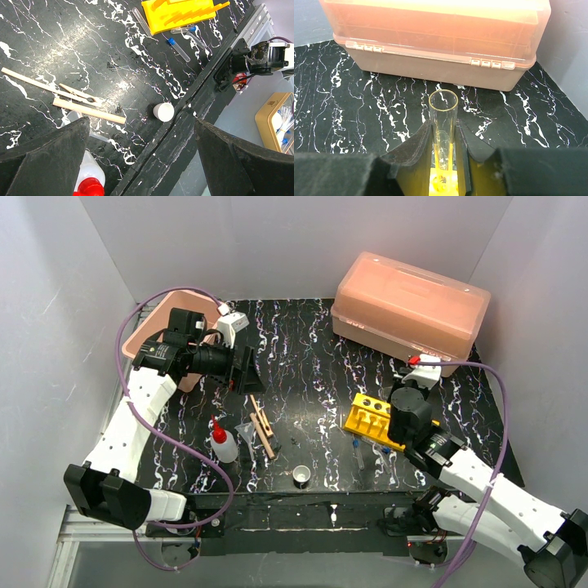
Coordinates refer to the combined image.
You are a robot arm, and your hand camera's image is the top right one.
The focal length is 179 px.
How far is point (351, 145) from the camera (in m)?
0.368
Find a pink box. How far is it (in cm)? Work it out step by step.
Pixel: (436, 62)
Endpoints: (339, 45), (538, 45)
Apparent size = 538 - 339 = 199 px
Actual size ≈ 40.1 cm
Depth = focal length × actual size / apparent size = 179 × 40.1 / 199 = 36.1 cm
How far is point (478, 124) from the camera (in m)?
0.393
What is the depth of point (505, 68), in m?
0.339
